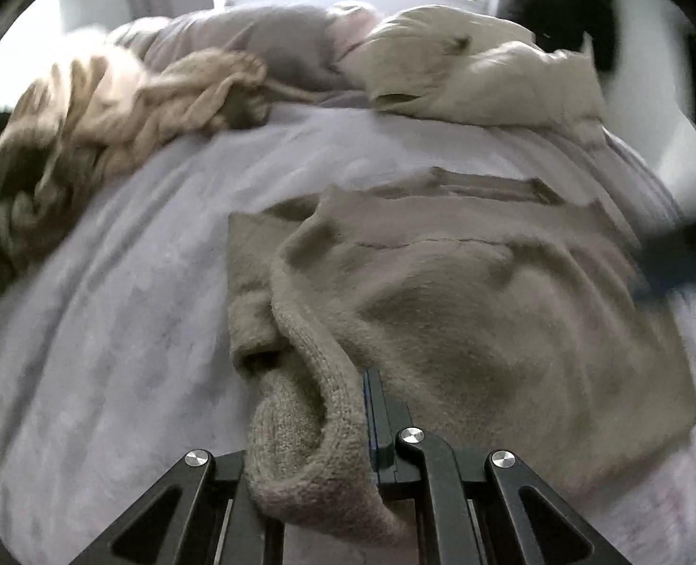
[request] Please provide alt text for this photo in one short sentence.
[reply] A black robotic gripper handles a piece of knitwear on a bed, with other rumpled fabric items behind it.
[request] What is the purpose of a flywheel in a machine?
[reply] A flywheel stores rotational energy and helps to keep the machine's speed steady.
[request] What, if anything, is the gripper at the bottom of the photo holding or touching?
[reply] A brownish-grey knitted garment
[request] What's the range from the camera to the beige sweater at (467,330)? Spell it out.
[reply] seventeen centimetres
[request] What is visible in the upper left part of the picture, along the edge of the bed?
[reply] It is a crumpled pile of tan and brown fabric.
